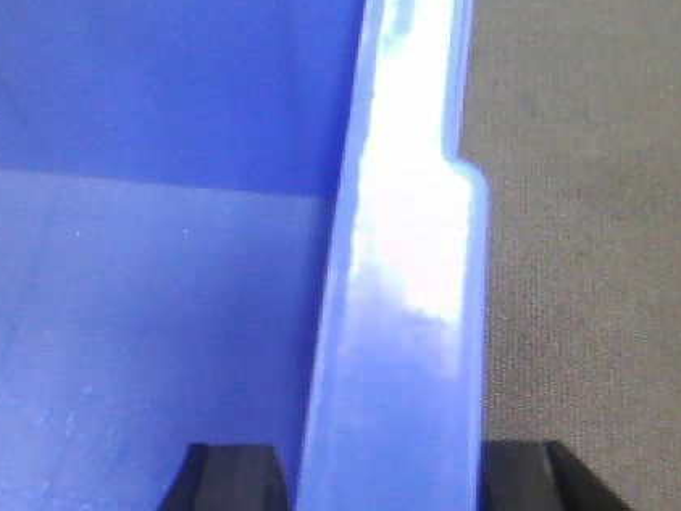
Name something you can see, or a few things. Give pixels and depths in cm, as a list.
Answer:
- belt (672, 207): 37.3 cm

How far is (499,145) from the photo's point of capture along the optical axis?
0.39 m

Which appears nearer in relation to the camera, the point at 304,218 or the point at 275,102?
the point at 275,102

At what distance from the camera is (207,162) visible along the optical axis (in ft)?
1.04

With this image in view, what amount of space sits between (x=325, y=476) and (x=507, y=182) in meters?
0.30

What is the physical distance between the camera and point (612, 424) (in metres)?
0.32

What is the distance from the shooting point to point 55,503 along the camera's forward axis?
0.27 meters

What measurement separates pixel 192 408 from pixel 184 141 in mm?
101

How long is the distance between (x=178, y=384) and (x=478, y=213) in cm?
19.4

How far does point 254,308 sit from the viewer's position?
30.1 cm

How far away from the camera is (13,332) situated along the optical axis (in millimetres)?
301

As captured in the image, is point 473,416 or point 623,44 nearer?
point 473,416

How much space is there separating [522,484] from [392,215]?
0.142 ft

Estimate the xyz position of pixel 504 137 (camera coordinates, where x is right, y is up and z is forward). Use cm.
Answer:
(8.1, 5.8, 39.2)

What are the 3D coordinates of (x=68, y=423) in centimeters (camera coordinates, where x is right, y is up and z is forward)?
(-9.5, -5.9, 28.3)

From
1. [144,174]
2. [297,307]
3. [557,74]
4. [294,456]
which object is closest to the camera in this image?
[294,456]

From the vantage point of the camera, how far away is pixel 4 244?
1.042ft

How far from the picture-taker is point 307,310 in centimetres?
29.7
